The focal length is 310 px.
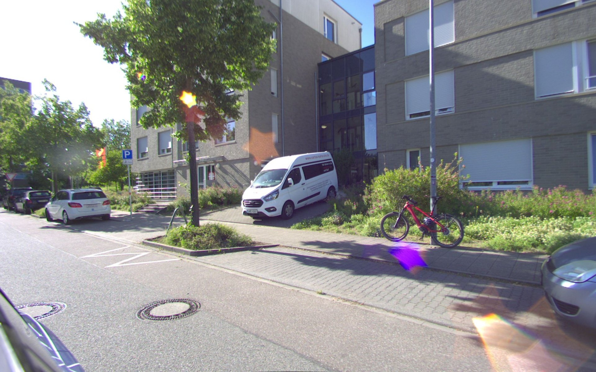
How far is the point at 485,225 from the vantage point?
8023mm

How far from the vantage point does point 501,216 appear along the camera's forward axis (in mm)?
8923

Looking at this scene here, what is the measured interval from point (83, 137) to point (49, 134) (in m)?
1.73

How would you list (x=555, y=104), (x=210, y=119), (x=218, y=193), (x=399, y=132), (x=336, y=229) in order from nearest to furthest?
(x=210, y=119), (x=336, y=229), (x=555, y=104), (x=399, y=132), (x=218, y=193)

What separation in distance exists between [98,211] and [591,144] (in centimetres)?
1932

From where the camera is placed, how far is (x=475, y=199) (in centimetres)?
1096

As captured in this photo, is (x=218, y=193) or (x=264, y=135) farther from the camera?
(x=264, y=135)

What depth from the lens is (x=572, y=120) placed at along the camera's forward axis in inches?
407

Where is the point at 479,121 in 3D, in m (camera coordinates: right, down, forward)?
(7.25, -2.43, 12.10)

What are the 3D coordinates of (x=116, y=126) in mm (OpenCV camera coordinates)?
(-34757, -11159, 61017)

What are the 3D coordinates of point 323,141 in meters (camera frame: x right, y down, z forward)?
(2.22, -3.14, 22.97)

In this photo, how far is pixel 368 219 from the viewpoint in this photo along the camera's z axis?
33.9 ft

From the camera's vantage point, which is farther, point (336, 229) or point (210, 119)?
point (336, 229)

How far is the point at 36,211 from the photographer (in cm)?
1799

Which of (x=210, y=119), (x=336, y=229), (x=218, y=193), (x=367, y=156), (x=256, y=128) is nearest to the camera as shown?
(x=210, y=119)

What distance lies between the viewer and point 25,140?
51.7 feet

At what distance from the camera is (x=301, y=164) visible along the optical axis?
42.2 feet

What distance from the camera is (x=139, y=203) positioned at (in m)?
19.1

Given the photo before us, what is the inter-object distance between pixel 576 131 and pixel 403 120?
19.4ft

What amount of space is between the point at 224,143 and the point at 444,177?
13.5 meters

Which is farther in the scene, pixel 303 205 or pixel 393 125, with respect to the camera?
pixel 393 125

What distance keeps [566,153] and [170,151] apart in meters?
23.4

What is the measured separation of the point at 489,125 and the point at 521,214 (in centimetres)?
425
